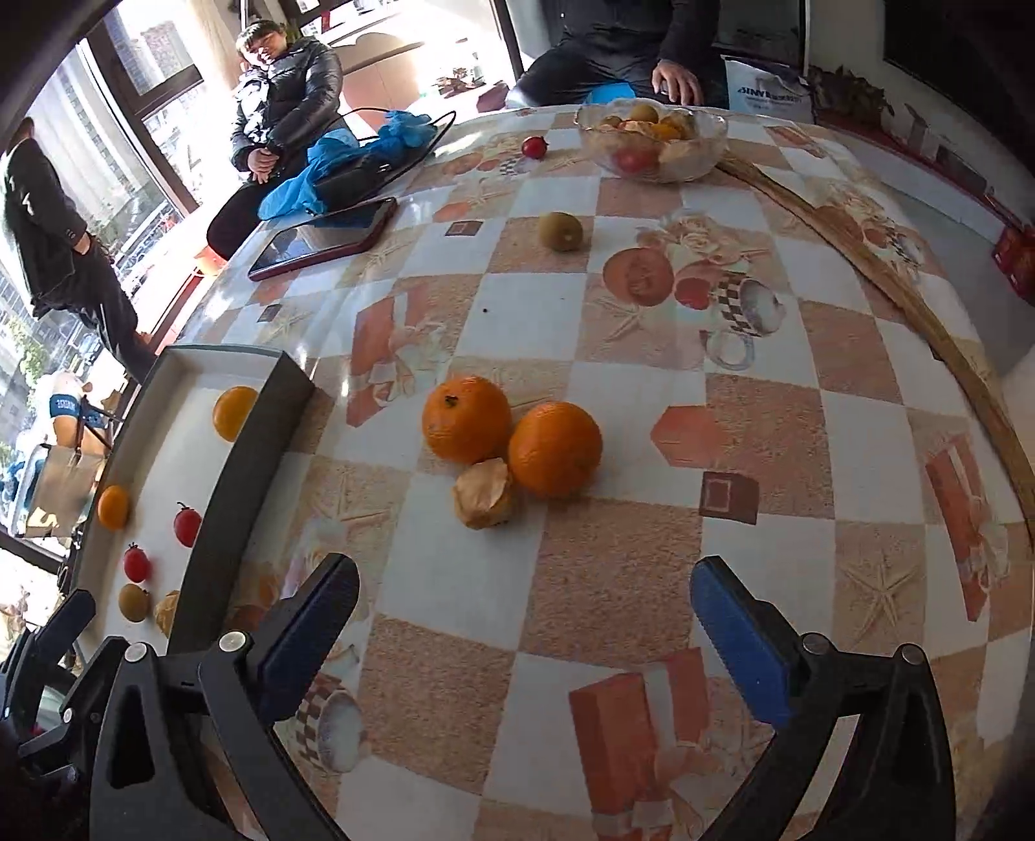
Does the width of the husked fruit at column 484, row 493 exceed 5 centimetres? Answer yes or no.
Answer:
No
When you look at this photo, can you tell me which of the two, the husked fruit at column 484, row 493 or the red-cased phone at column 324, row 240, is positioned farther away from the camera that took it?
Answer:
The red-cased phone
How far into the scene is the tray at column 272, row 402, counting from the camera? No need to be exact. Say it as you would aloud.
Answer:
Nineteen centimetres
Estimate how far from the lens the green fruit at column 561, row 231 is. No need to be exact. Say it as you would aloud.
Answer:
Twenty-one centimetres
